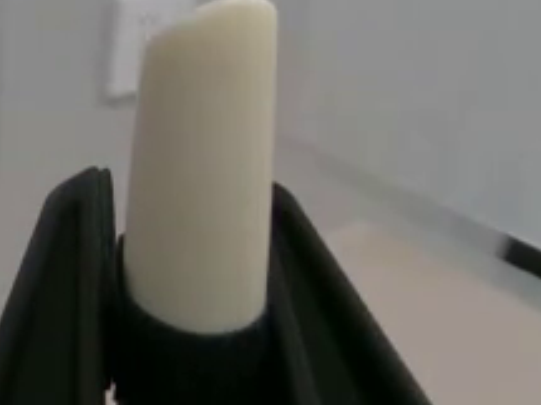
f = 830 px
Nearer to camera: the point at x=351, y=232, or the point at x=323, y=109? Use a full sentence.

Of the point at x=351, y=232 and the point at x=323, y=109, nearest the camera position is the point at x=323, y=109.

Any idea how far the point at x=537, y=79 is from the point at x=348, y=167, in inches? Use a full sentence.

The distance separating the point at x=537, y=79 and the point at x=348, y=167 is roughly 13.3 inches.

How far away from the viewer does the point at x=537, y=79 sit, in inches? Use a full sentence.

From the viewpoint of this photo, the point at x=537, y=79 is 46.8 inches away.

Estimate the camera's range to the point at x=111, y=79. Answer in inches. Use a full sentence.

The camera sees the point at x=111, y=79 at a depth of 25.3 inches.

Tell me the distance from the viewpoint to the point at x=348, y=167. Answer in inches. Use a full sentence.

In camera coordinates, the point at x=348, y=167 has a depth of 39.7 inches.

